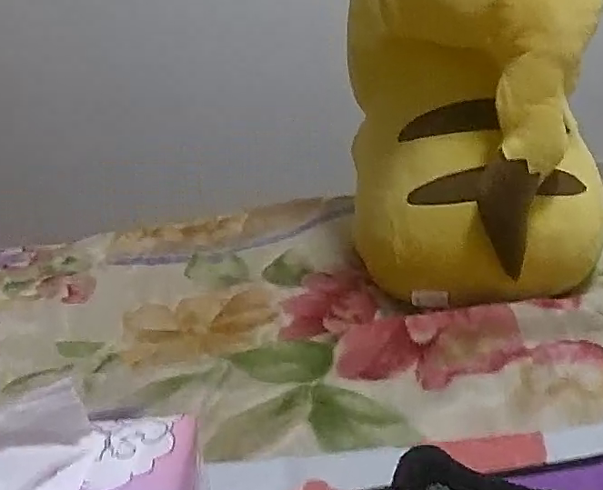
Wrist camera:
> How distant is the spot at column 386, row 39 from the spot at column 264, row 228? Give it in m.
approximately 0.308 meters
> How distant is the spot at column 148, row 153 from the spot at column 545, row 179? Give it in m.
approximately 1.213 meters
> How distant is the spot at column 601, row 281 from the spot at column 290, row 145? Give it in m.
approximately 1.067 meters
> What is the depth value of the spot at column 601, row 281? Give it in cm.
approximately 57.6 centimeters
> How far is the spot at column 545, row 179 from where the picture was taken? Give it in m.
approximately 0.512 meters
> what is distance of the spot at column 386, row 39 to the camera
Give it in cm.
approximately 56.3 centimeters
